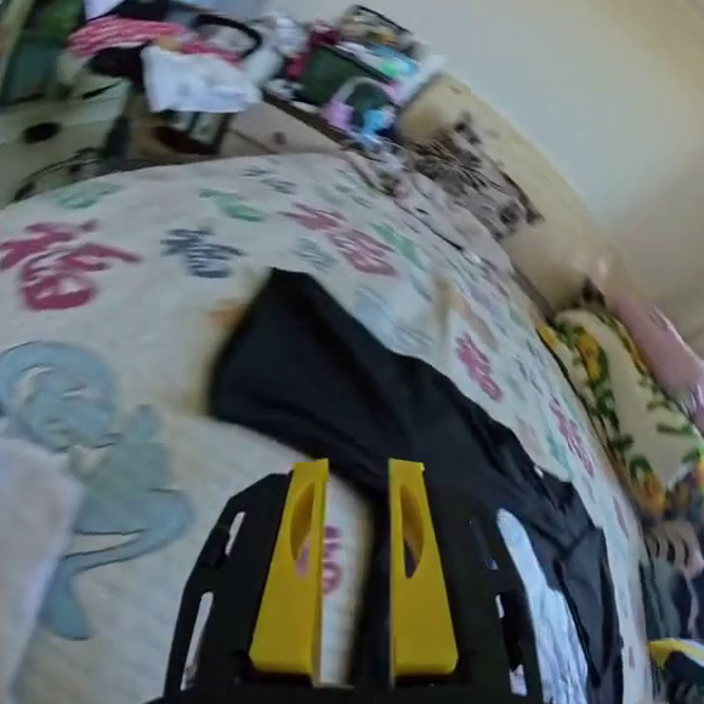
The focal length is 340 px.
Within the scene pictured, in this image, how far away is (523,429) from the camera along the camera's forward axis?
60.0cm

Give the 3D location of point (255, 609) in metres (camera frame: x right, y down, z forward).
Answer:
(-0.022, 0.054, 0.057)

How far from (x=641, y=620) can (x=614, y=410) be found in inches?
35.77

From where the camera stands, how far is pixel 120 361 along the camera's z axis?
0.757 feet

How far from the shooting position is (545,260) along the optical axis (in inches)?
79.16

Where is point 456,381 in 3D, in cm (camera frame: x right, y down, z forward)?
(16.7, 4.2, 53.1)

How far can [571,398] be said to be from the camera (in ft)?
3.709

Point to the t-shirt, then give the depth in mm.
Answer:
(355, 407), 321 mm

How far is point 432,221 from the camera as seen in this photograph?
1.382m

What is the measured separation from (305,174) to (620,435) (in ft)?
4.855

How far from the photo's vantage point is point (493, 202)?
172.0 cm

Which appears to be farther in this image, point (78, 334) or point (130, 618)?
point (78, 334)

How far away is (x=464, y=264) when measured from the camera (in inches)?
51.10

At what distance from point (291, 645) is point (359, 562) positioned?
204 mm

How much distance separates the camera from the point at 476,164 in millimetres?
1689

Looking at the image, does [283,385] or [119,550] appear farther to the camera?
[283,385]

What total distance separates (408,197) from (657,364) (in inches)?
51.97

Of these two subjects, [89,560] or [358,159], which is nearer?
[89,560]
